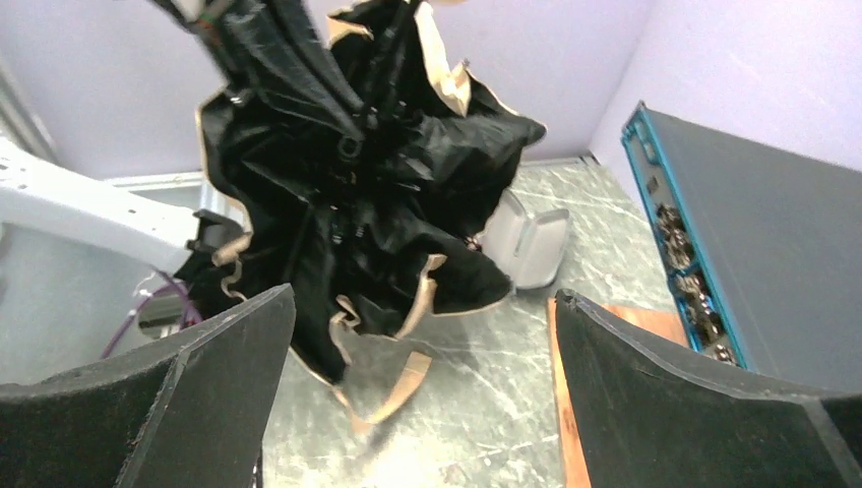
| distance, fingertips to the canopy at (335, 173) | 34.9 centimetres |
